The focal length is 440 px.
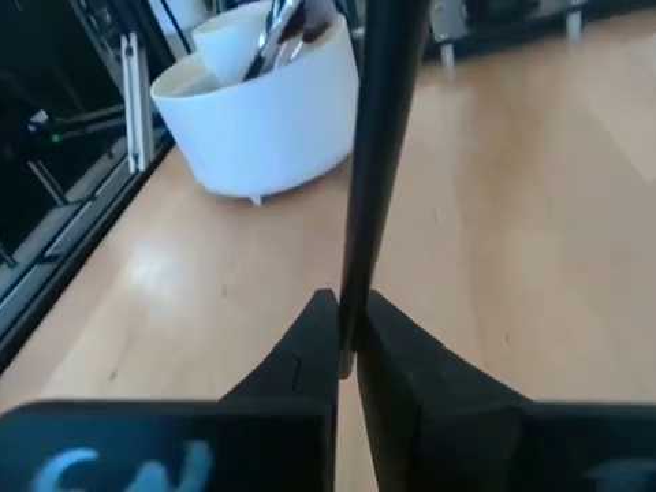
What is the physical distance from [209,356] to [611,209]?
22.1 cm

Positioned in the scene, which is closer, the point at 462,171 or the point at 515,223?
the point at 515,223

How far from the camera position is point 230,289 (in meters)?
0.269

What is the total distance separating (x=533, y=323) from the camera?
0.196 metres

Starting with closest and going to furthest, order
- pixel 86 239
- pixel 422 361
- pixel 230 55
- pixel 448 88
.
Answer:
pixel 422 361 < pixel 230 55 < pixel 86 239 < pixel 448 88

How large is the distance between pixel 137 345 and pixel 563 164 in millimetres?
275

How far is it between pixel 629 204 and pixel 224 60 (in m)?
0.253

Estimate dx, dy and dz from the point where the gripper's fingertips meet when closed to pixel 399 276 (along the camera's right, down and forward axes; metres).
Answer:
(0.034, -0.002, 0.130)

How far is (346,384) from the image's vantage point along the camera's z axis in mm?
197

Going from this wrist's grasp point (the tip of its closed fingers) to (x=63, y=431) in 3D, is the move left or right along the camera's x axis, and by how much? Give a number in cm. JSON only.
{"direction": "left", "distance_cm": 2.4}

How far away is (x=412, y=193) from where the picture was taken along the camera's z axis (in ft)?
0.966

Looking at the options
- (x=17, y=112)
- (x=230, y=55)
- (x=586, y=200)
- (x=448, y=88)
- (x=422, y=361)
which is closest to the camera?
(x=422, y=361)

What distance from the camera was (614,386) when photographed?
168mm

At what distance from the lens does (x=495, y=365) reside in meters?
0.186

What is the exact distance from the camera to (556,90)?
1.142 feet

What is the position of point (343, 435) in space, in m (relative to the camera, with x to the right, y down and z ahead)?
(0.006, 0.076, 0.179)

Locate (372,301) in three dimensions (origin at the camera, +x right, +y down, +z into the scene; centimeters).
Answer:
(1.0, 1.2, 9.8)

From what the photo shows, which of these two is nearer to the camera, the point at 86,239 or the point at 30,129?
the point at 86,239

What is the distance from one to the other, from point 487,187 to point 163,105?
0.216 meters

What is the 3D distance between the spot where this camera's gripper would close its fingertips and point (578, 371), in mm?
116

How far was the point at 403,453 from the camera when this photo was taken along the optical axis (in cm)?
6.9

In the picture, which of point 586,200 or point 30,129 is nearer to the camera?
point 586,200

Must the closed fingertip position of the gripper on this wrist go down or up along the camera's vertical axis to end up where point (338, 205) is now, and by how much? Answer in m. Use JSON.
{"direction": "up", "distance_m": 0.046}

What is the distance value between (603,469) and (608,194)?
249mm

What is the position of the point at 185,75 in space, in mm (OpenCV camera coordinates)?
(-111, -132, 338)

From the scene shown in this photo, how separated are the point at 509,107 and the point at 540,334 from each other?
0.714 feet

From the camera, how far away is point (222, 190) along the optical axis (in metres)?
0.325
